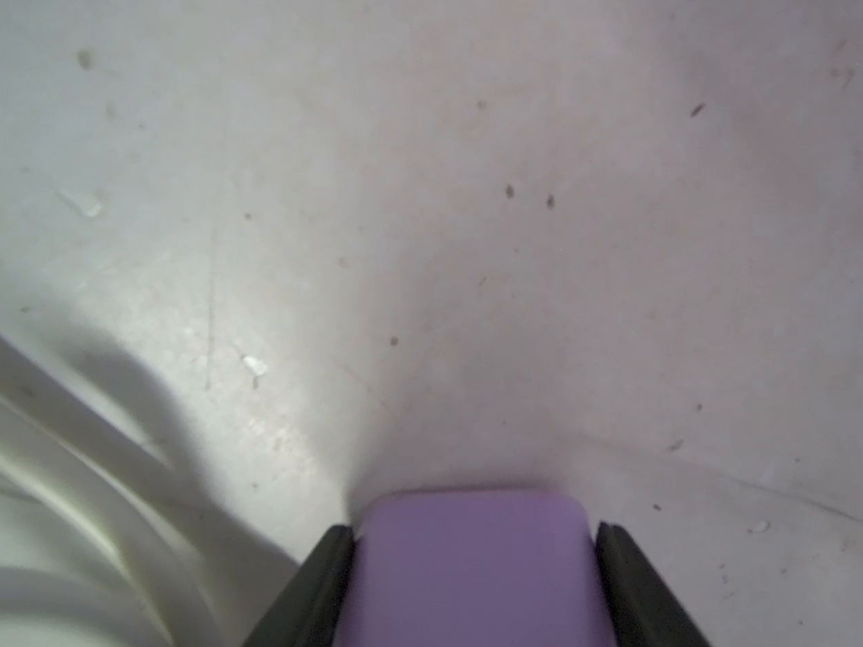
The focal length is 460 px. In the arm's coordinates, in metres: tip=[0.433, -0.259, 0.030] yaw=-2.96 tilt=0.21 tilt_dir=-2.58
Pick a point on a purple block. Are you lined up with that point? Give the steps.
Purple block: at (473, 617)
Spot straight below the gripper: (481, 551)
Error right in the image ≈ -0.004 m
Error up in the image ≈ 0.009 m (as if seen from straight overhead; perspective puts the point's pixel below the landing spot)
Image right, in the arm's axes = (cos(yaw), sin(yaw)) = (cos(-2.96), sin(-2.96)) = (-0.984, -0.181)
Image up, in the arm's axes = (-sin(yaw), cos(yaw)) = (0.181, -0.984)
Move = error right · image right + error up · image up = -0.004 · (-0.984, -0.181) + 0.009 · (0.181, -0.984) = (0.006, -0.008) m
Goal = tip + move = (0.433, -0.259) + (0.006, -0.008) = (0.439, -0.267) m
Distance to move = √(0.006² + (-0.008)²) = 0.010 m
Lined up (within 0.02 m)? 0.010 < 0.02, so yes
